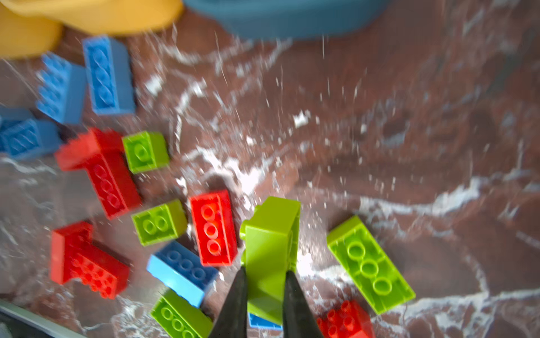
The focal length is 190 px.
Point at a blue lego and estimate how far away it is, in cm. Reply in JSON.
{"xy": [62, 90], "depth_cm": 20.9}
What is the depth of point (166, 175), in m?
0.212
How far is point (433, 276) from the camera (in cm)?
15.8
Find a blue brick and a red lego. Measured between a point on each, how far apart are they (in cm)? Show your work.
Blue brick: at (175, 265), depth ≈ 19.5 cm
Red lego: at (211, 206), depth ≈ 17.8 cm
Difference in the image plane ≈ 7.3 cm
Depth difference = 19.5 - 17.8 = 1.7 cm
Straight-line distance = √(difference in the image plane² + depth difference²) = √(7.3² + 1.7²) = 7.5 cm
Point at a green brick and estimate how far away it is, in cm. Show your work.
Pixel: (385, 289)
Edge pixels: (353, 279), (386, 254)
Size in the image = √((386 - 353)² + (279 - 254)²) = 41 px
True size ≈ 3.2 cm
Depth = focal length · true size / size in the image = 190 · 3.2 / 41 = 14.8 cm
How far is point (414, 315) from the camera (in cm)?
16.6
